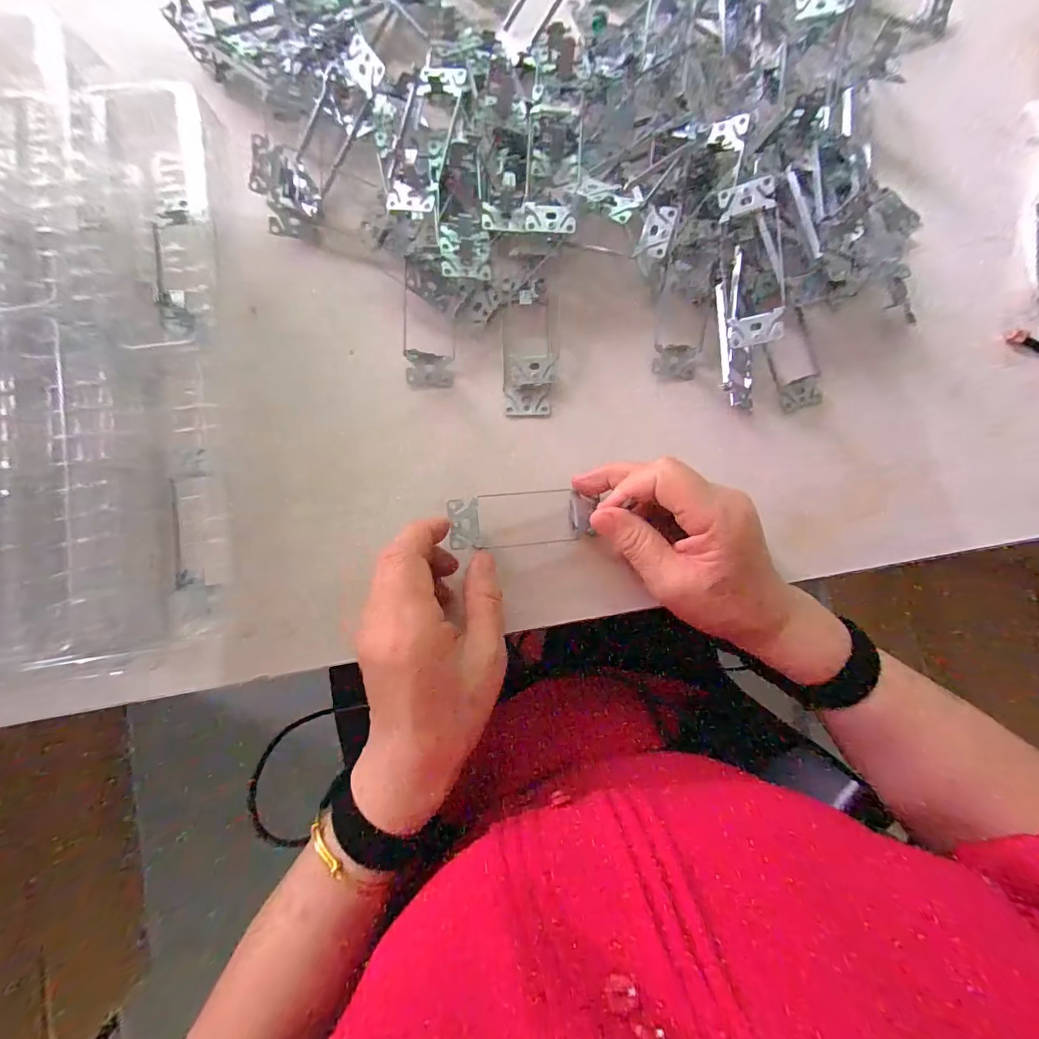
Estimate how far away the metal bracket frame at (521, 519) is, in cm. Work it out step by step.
Edges: (446, 518), (596, 507)
True span ≈ 10.2 cm
Span in pixels = √((596 − 446)² + (518 − 507)²) = 150 px
Focal length ≈ 450 px
Depth = focal length × true span ÷ span in pixels = 450 × 10.2 ÷ 150 = 30.6 cm
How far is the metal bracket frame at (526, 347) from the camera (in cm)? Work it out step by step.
Edges: (541, 293), (544, 418)
True span ≈ 9.0 cm
Span in pixels = √((544 − 541)² + (418 − 293)²) = 125 px
Depth = focal length × true span ÷ span in pixels = 450 × 9.0 ÷ 125 = 32.4 cm
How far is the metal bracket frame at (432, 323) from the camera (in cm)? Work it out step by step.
Edges: (408, 258), (414, 389)
True span ≈ 9.3 cm
Span in pixels = √((414 − 408)² + (389 − 258)²) = 131 px
Depth = focal length × true span ÷ span in pixels = 450 × 9.3 ÷ 131 = 31.9 cm
